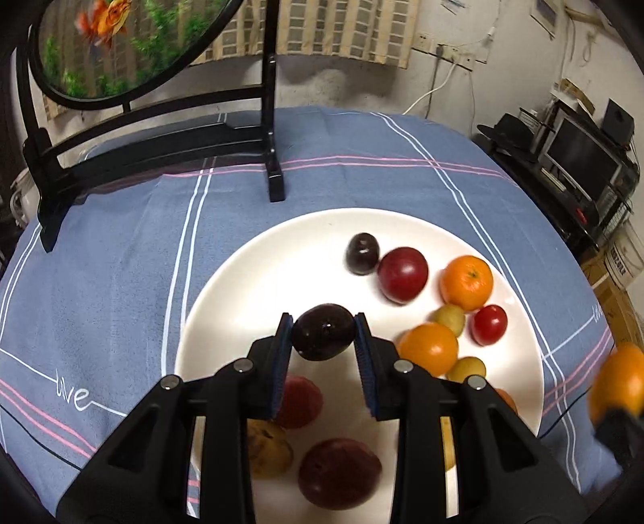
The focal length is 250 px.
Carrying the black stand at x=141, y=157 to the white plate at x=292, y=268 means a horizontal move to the right in the frame.
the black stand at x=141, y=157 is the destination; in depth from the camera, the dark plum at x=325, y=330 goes farther
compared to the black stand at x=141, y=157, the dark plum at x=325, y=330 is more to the right in this shot.
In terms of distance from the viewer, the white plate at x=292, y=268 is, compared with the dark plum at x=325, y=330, farther.
